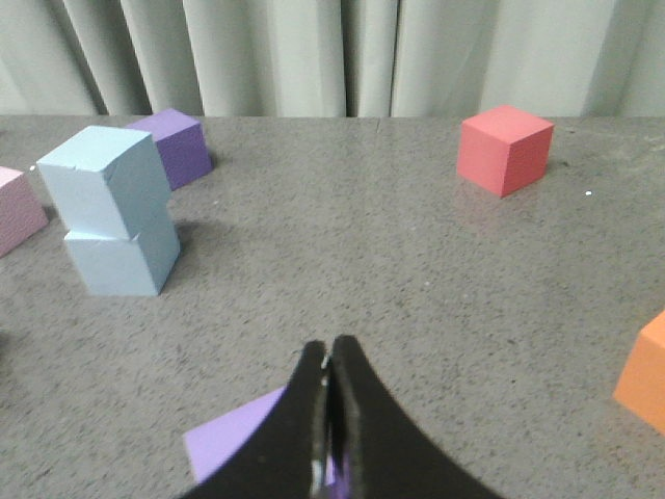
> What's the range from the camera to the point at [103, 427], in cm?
Approx. 34 cm
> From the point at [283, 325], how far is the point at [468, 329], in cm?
Approx. 14 cm
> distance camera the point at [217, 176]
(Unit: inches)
Approx. 23 in
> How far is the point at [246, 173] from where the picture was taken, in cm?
Approx. 57 cm
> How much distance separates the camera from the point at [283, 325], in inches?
Approx. 15 in
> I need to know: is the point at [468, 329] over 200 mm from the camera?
Yes
